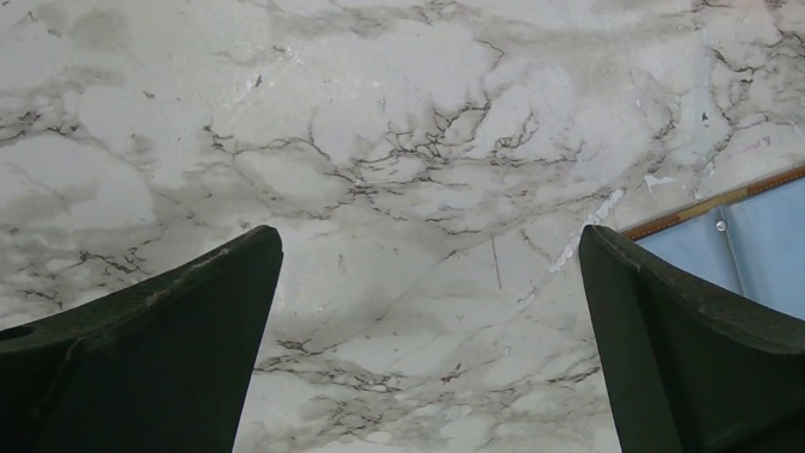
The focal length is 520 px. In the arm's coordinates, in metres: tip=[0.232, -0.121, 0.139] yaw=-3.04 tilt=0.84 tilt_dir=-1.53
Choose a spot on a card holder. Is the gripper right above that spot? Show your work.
Card holder: at (774, 240)
Spot straight below the gripper: (424, 199)
Offset right in the image ≈ 0.195 m
Offset up in the image ≈ -0.024 m
Image right, in the arm's axes = (cos(yaw), sin(yaw)) = (cos(-3.04), sin(-3.04)) = (-0.995, -0.101)
Image up, in the arm's axes = (-sin(yaw), cos(yaw)) = (0.101, -0.995)
Move = offset right × image right + offset up × image up = 0.195 × (-0.995, -0.101) + (-0.024) × (0.101, -0.995) = (-0.196, 0.004) m
Target = tip + move = (0.232, -0.121) + (-0.196, 0.004) = (0.036, -0.117) m
Distance to move = √((-0.196)² + 0.004²) = 0.196 m
Lined up (within 0.02 m)? 0.196 ≥ 0.02, so no
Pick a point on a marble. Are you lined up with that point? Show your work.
Marble: at (253, 53)
Spot straight below the gripper: (424, 199)
Offset right in the image ≈ -0.088 m
Offset up in the image ≈ 0.075 m
Image right, in the arm's axes = (cos(yaw), sin(yaw)) = (cos(-3.04), sin(-3.04)) = (-0.995, -0.101)
Image up, in the arm's axes = (-sin(yaw), cos(yaw)) = (0.101, -0.995)
Move = offset right × image right + offset up × image up = -0.088 × (-0.995, -0.101) + 0.075 × (0.101, -0.995) = (0.095, -0.066) m
Target = tip + move = (0.232, -0.121) + (0.095, -0.066) = (0.327, -0.187) m
Distance to move = √(0.095² + (-0.066)²) = 0.116 m
Lined up (within 0.02 m)? 0.116 ≥ 0.02, so no
